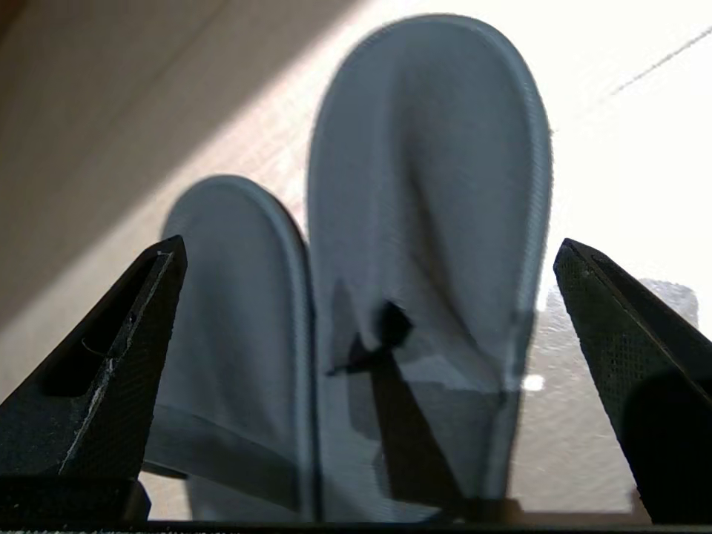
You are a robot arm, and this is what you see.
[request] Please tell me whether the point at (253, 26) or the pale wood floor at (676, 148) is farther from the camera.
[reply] The point at (253, 26)
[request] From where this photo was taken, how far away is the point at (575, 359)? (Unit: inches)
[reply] 7 inches
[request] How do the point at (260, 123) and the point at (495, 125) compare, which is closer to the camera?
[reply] The point at (495, 125)
